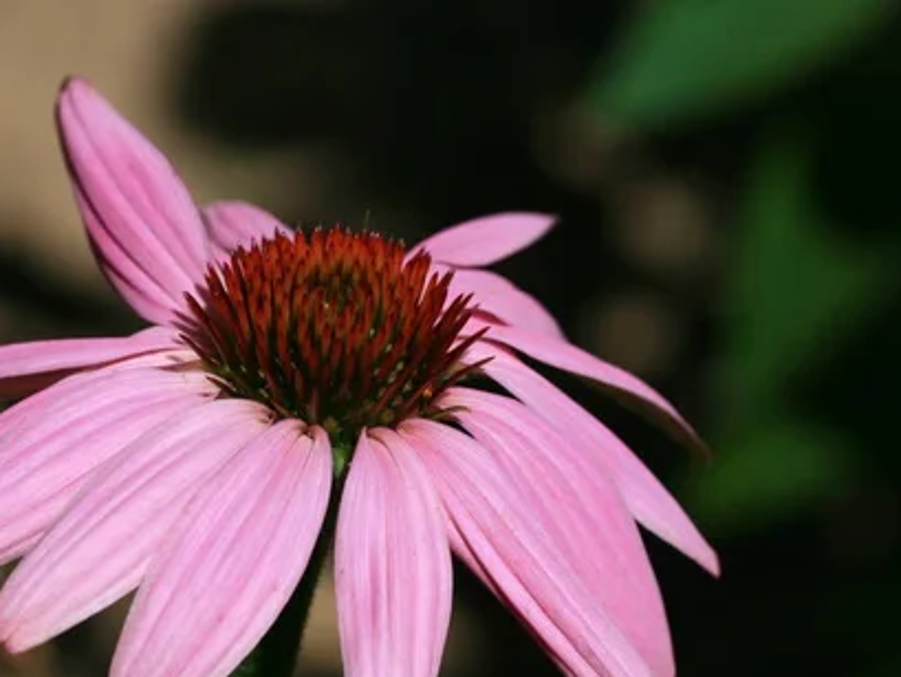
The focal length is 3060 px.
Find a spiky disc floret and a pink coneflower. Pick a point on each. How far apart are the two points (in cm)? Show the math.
Spiky disc floret: pixel (331, 329), depth ≈ 32.5 cm
Pink coneflower: pixel (278, 450), depth ≈ 30.2 cm
Difference across the image ≈ 1.4 cm
Depth difference = 32.5 - 30.2 = 2.3 cm
Straight-line distance = √(difference across the image² + depth difference²) = √(1.4² + 2.3²) = 2.7 cm
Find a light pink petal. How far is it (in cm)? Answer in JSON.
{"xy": [393, 605], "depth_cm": 29.0}
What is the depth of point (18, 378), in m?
0.310
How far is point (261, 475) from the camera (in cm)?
29.5
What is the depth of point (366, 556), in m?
0.294
